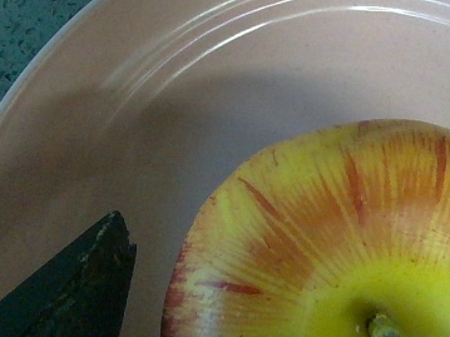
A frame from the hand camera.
Using the apple as the baseline, is the plate at pixel (287, 24) farther from the camera or closer to it?
=> farther
Moving the plate at pixel (287, 24) horizontally to reach the apple: right or left?
=> right
Which way in the image, up or down, should the robot move the apple to put it at the plate at pixel (287, 24)?
=> up
